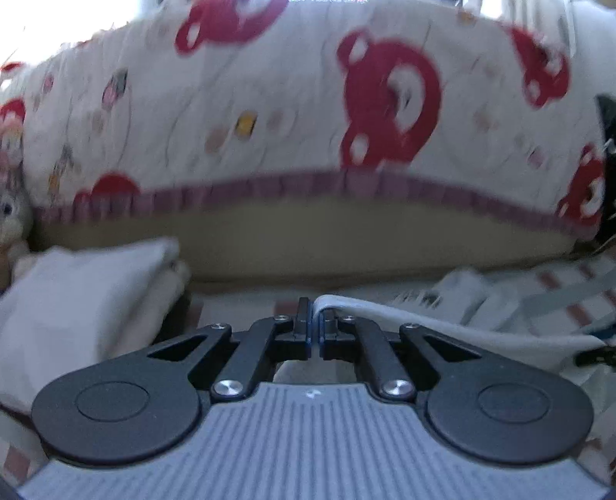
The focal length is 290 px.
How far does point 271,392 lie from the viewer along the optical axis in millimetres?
60

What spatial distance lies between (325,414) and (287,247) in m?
0.50

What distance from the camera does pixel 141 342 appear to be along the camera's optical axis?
276mm

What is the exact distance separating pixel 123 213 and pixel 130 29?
1.302 feet

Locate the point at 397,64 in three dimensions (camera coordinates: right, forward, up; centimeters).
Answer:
(14.7, 40.3, 30.1)

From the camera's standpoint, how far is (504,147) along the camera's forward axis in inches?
17.76

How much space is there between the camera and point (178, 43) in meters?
0.39

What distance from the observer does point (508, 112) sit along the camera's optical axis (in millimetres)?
421

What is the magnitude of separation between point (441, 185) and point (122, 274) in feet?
1.73

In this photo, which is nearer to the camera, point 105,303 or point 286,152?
point 105,303

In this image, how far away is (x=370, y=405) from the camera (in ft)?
0.18

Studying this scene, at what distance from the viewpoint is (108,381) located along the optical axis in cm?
5.2

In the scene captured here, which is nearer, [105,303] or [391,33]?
[105,303]

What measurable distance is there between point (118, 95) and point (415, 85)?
55.2 cm

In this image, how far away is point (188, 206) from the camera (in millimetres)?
500

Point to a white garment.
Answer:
(443, 323)

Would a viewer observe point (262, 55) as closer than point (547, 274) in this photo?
Yes

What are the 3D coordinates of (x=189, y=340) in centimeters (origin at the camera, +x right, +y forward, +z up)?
(-4.0, 8.4, -3.2)
